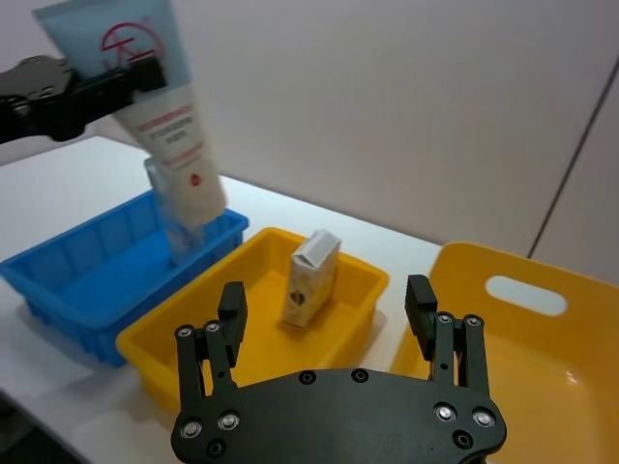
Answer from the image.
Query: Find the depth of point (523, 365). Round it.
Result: The depth is 43 cm.
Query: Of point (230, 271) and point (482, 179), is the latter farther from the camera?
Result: yes
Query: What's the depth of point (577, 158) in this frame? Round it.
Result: I'd say 48 cm.
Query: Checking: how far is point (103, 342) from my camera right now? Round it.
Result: It's roughly 37 cm from the lens.
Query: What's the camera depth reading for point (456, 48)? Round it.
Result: That's 48 cm.
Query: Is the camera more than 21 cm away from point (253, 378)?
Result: yes
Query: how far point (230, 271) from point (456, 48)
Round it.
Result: roughly 40 cm
